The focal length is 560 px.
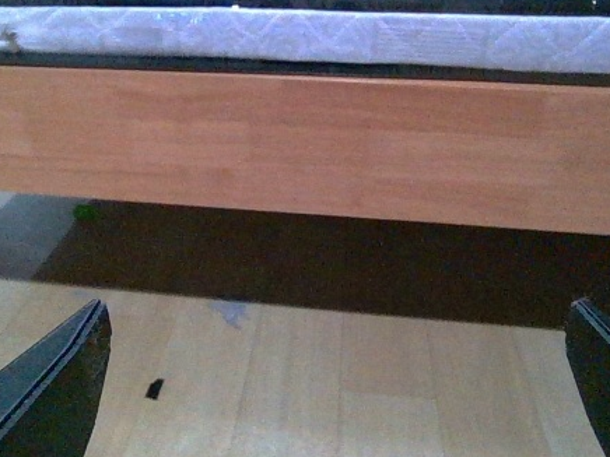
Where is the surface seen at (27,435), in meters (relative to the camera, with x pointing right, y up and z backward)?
(-0.037, -0.028, -0.075)

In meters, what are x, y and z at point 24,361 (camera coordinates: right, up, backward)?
(-0.042, -0.020, -0.083)

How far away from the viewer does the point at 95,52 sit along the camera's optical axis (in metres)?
0.584

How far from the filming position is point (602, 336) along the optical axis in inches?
3.63

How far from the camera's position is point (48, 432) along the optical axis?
0.080 m

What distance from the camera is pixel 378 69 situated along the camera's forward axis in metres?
0.557

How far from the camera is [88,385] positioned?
0.297ft

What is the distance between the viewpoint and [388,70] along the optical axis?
555 millimetres

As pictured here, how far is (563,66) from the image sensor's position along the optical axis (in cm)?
53.3

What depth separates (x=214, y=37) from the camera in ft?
1.809

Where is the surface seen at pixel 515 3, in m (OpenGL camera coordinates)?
(0.199, 0.213, -0.518)

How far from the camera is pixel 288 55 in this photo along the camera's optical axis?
0.555 meters
